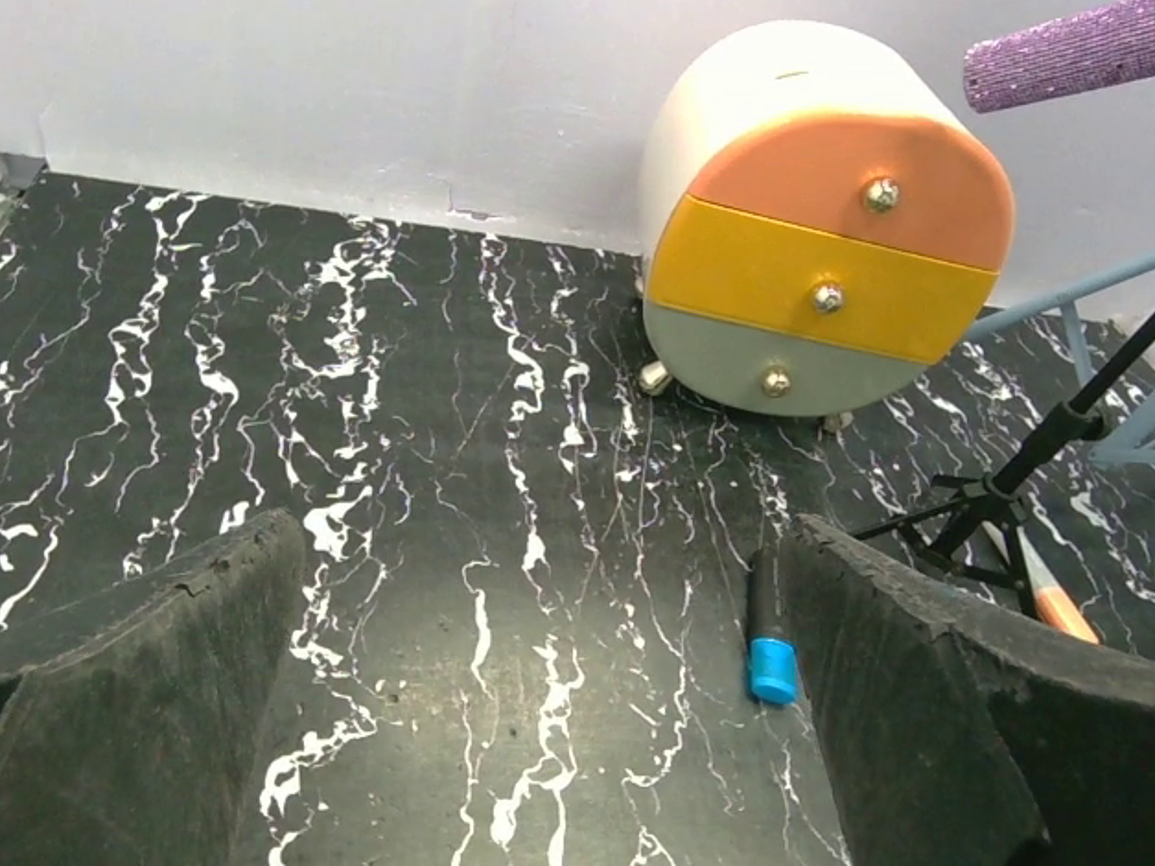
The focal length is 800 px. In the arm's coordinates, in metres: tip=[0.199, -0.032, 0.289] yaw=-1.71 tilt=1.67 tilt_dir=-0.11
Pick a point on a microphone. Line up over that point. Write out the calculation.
Microphone: at (1154, 35)
Where the gripper would land: below the image
Gap right in the image ~ 0.269 m
Gap up in the image ~ 0.288 m
Image right, in the arm's axes = (cos(yaw), sin(yaw)) = (cos(-1.71), sin(-1.71)) = (-0.139, -0.990)
Image up, in the arm's axes = (-sin(yaw), cos(yaw)) = (0.990, -0.139)
Move = gap right * image right + gap up * image up = 0.269 * (-0.139, -0.990) + 0.288 * (0.990, -0.139) = (0.248, -0.306) m
New position = tip + move = (0.199, -0.032) + (0.248, -0.306) = (0.447, -0.338) m
Length of the move = sqrt(0.248**2 + (-0.306)**2) = 0.394 m
Already lined up (within 0.02 m)? 0.394 >= 0.02, so no
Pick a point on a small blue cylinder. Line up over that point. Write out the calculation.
Small blue cylinder: at (774, 664)
Where the gripper would land: below the image
Gap right in the image ~ 0.199 m
Gap up in the image ~ 0.140 m
Image right, in the arm's axes = (cos(yaw), sin(yaw)) = (cos(-1.71), sin(-1.71)) = (-0.139, -0.990)
Image up, in the arm's axes = (-sin(yaw), cos(yaw)) = (0.990, -0.139)
Move = gap right * image right + gap up * image up = 0.199 * (-0.139, -0.990) + 0.140 * (0.990, -0.139) = (0.111, -0.216) m
New position = tip + move = (0.199, -0.032) + (0.111, -0.216) = (0.310, -0.248) m
Length of the move = sqrt(0.111**2 + (-0.216)**2) = 0.243 m
Already lined up (within 0.02 m)? 0.243 >= 0.02, so no
